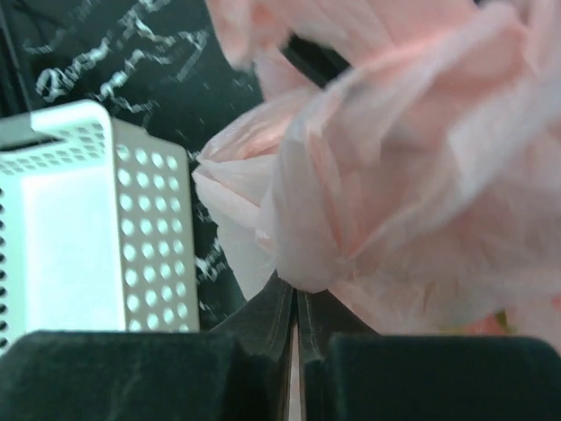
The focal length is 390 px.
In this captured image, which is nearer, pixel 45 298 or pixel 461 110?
pixel 461 110

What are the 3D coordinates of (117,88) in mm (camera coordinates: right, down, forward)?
(-135, -101, 332)

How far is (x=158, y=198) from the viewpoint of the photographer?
0.860 feet

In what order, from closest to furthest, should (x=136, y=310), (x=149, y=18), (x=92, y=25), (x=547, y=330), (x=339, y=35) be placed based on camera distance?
(x=339, y=35) → (x=547, y=330) → (x=136, y=310) → (x=149, y=18) → (x=92, y=25)

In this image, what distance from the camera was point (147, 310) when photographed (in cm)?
23.9

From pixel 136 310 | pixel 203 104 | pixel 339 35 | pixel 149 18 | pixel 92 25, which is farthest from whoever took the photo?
pixel 92 25

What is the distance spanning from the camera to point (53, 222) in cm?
35.8

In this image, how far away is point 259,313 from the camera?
92 millimetres

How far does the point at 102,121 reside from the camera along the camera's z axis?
0.226 metres

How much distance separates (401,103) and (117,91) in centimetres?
28.5

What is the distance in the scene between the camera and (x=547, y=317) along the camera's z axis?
0.554ft

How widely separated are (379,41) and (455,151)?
4.0 cm

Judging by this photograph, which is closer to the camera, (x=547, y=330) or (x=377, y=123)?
(x=377, y=123)

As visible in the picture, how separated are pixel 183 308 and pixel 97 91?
203 millimetres

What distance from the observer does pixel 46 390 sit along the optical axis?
1.27 inches

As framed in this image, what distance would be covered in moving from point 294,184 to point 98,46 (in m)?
0.315

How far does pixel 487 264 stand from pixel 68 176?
0.338m

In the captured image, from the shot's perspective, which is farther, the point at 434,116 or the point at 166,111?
the point at 166,111

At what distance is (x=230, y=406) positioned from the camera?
3.6 cm

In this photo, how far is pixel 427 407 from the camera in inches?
1.17

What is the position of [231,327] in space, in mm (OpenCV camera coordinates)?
(-10, 25, 84)

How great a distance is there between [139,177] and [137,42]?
143mm

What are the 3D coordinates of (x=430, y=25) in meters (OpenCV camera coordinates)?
(0.042, -0.052, 0.108)
